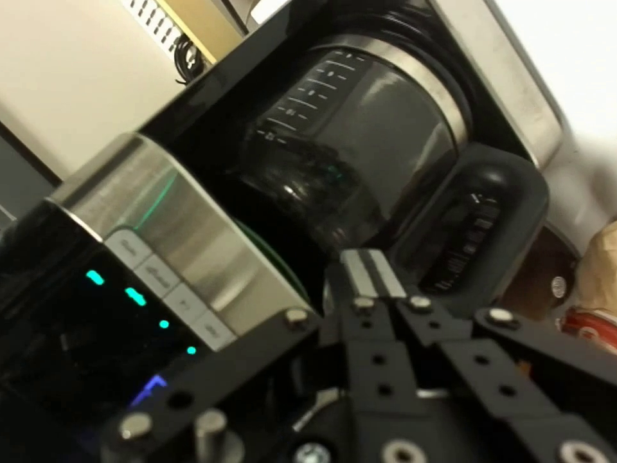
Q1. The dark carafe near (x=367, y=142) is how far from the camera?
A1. approximately 276 mm

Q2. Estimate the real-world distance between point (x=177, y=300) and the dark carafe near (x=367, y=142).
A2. approximately 142 mm

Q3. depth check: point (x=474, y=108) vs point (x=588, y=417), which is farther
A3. point (x=474, y=108)

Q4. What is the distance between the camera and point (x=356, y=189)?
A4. approximately 271 mm

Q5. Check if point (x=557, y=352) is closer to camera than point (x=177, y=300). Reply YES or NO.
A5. YES

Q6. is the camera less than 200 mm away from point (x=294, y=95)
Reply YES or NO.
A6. NO

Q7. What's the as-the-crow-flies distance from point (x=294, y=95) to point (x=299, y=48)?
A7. approximately 50 mm

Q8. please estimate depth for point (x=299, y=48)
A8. approximately 316 mm

